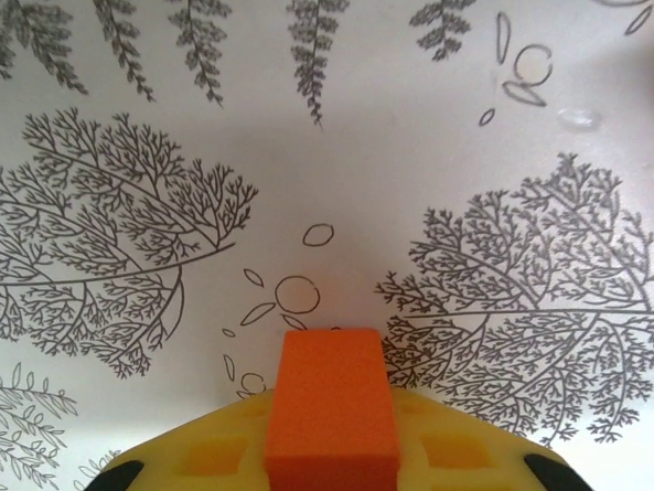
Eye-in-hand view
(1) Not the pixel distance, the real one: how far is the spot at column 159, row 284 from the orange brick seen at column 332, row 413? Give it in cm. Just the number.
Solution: 4.6
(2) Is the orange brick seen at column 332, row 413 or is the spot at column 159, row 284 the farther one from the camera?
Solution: spot at column 159, row 284
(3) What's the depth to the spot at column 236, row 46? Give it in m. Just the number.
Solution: 0.072
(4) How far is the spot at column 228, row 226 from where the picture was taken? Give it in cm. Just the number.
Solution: 8.4
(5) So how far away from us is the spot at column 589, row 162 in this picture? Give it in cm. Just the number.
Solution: 7.1
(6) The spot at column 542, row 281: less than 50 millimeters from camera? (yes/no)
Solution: No
